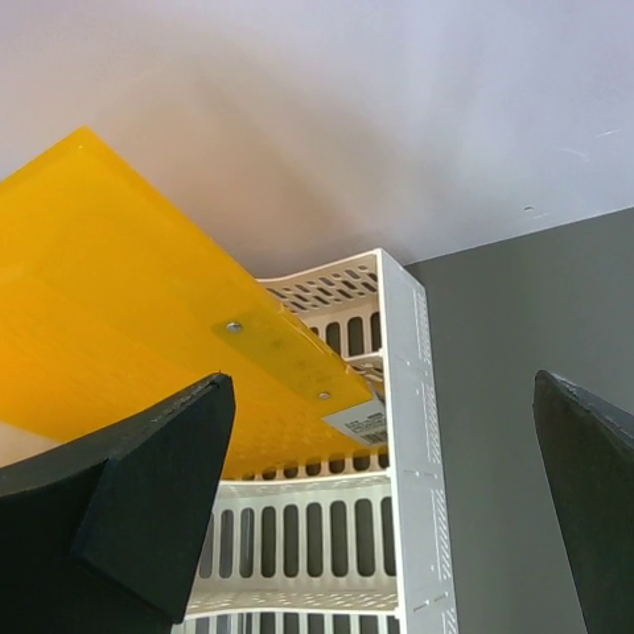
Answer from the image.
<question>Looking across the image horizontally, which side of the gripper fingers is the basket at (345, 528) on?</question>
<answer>left</answer>
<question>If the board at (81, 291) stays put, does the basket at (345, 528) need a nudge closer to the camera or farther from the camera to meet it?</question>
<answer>closer</answer>
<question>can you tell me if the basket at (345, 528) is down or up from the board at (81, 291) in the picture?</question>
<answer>down</answer>
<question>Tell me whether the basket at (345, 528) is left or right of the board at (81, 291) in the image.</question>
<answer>right</answer>
